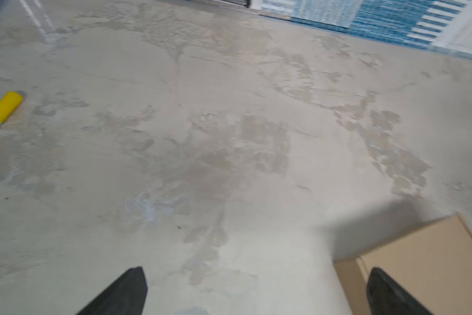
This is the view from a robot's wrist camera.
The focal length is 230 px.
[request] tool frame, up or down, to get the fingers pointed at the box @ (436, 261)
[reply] down
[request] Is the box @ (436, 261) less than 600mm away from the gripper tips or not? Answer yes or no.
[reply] yes
